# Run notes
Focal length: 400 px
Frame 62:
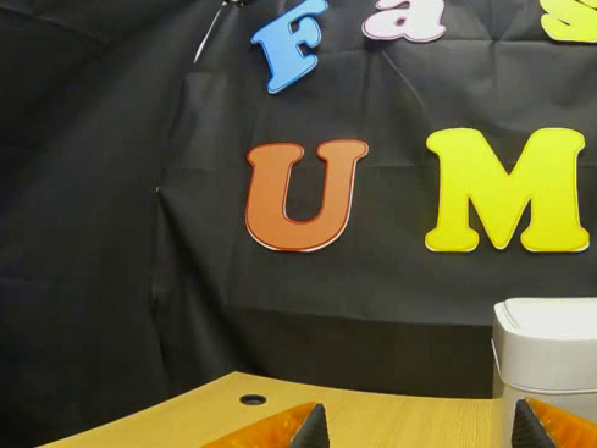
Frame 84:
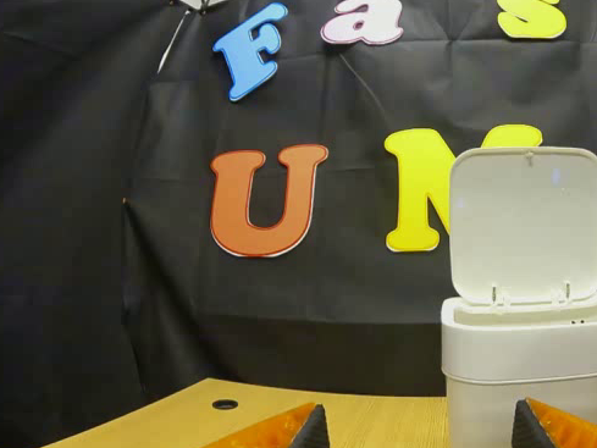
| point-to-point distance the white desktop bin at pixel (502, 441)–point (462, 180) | 328 mm |
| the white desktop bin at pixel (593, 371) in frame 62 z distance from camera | 183 mm |
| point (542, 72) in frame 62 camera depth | 751 mm |
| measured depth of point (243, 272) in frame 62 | 948 mm |
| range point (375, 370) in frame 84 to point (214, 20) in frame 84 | 1326 mm |
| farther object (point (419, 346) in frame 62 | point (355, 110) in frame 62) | point (355, 110) in frame 62 |
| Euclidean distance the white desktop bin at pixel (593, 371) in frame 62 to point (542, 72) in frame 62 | 878 mm |
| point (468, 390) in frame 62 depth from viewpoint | 661 mm |
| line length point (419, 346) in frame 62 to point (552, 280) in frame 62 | 326 mm |
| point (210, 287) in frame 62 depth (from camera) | 967 mm |
